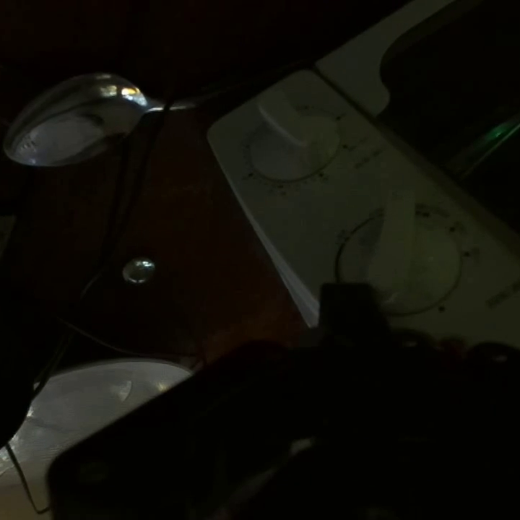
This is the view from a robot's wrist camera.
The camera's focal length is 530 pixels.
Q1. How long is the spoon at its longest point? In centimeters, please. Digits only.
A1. 6.1

